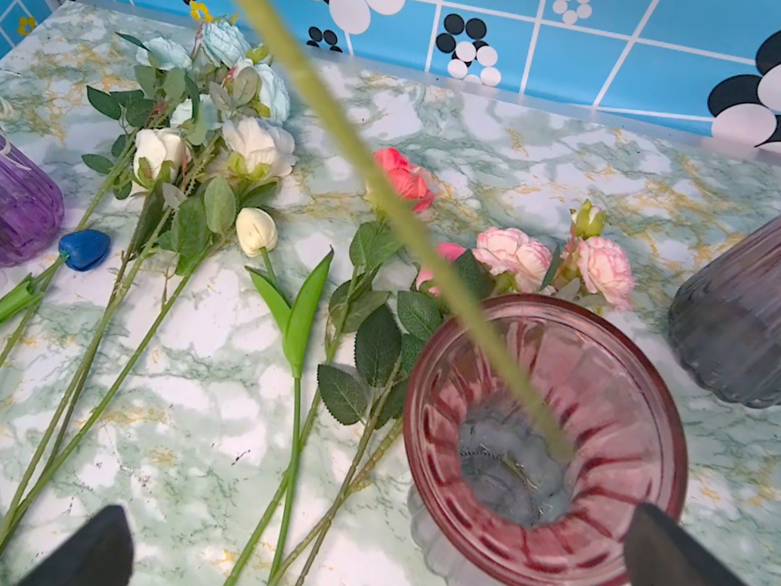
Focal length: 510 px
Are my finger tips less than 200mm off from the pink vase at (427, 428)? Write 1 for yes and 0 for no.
1
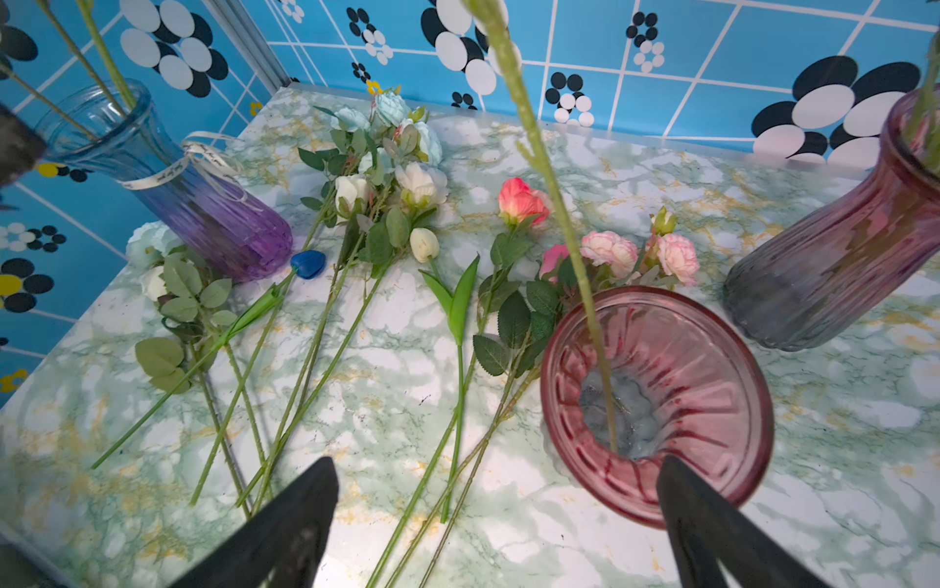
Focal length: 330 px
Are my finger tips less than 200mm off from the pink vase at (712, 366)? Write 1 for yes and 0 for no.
1
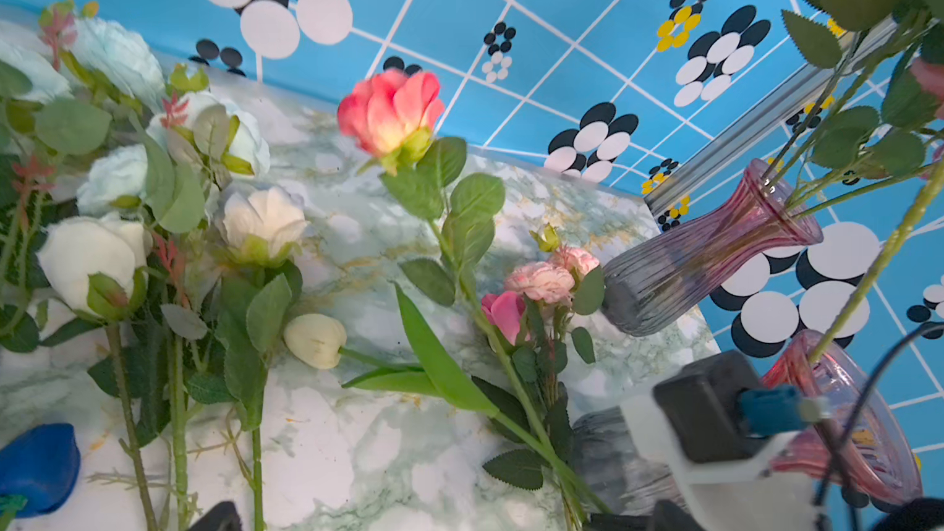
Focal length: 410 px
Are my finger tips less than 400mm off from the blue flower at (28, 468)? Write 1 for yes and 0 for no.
1
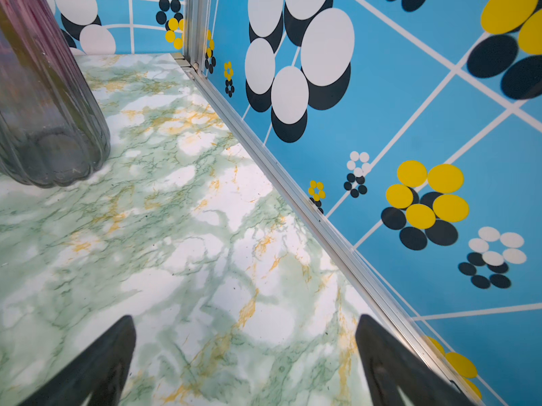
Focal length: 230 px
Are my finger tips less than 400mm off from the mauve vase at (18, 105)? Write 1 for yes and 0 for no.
1
